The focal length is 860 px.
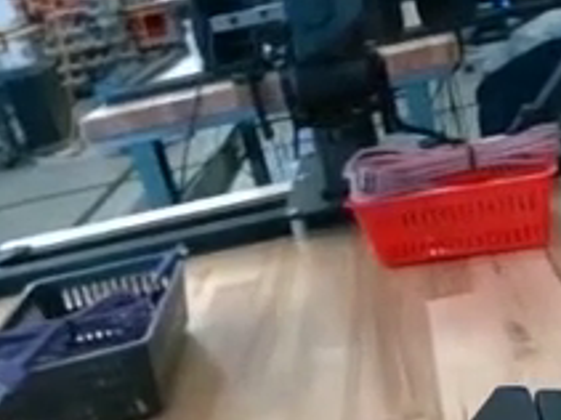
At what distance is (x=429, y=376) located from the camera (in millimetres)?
474

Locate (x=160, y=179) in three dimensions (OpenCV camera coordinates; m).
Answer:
(-0.242, -0.060, 1.930)

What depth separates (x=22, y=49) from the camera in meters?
4.928

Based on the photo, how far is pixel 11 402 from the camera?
0.507 metres

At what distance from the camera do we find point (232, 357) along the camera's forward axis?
0.573 meters

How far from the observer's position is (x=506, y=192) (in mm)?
604

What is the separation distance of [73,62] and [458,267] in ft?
14.936

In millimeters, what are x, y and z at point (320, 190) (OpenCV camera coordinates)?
(39, -17, 788)

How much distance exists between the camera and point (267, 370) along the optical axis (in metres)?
0.540

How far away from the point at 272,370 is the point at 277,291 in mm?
135

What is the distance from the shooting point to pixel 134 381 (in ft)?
1.665

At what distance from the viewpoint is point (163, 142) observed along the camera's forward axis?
6.902 feet

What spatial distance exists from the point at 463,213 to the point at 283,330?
0.155m

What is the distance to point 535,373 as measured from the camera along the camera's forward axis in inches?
17.45

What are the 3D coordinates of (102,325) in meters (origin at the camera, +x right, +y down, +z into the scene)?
(-0.107, 0.073, 0.558)
